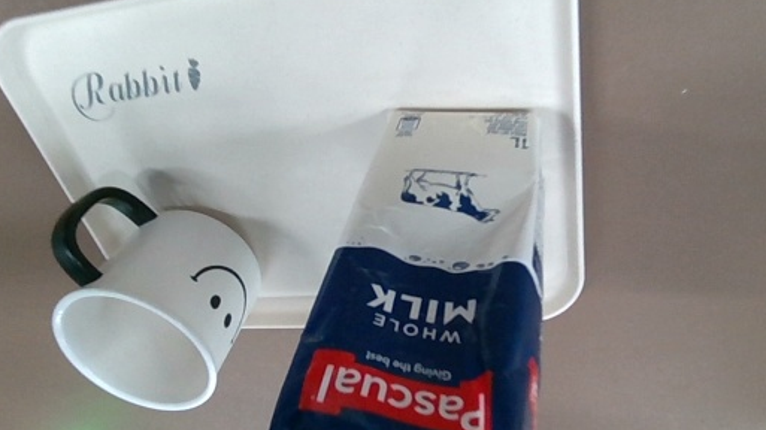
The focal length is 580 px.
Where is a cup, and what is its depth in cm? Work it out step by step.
Pixel: (141, 348)
Edge pixels: (111, 392), (172, 211)
Span in the image = sqrt((172 - 111)^2 + (392 - 211)^2) = 191 px
Real span: about 11.3 cm
Distance from the camera = focal length * real span / span in the image = 580 * 11.3 / 191 = 34.3 cm
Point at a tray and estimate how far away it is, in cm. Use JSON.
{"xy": [233, 97], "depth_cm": 31.1}
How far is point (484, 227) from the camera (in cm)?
21.5
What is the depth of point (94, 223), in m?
0.372
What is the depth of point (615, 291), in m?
0.348
